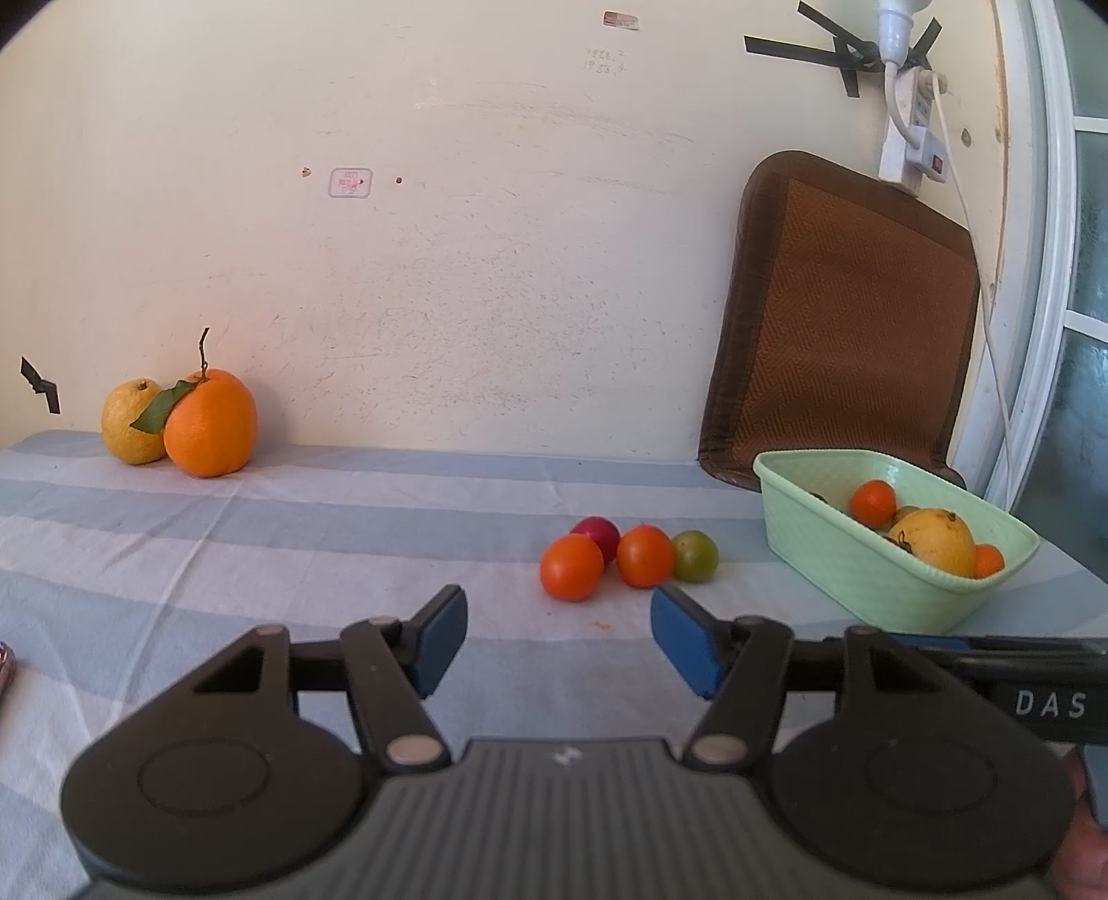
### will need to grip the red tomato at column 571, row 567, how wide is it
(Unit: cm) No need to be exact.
3 cm.

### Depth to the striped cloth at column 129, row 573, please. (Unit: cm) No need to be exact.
19 cm.

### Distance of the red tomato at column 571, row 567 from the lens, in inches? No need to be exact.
9 in.

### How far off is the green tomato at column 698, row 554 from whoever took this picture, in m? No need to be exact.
0.26 m.

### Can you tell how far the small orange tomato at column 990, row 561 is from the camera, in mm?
230 mm.

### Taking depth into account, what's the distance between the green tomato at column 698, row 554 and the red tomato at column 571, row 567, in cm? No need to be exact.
7 cm.

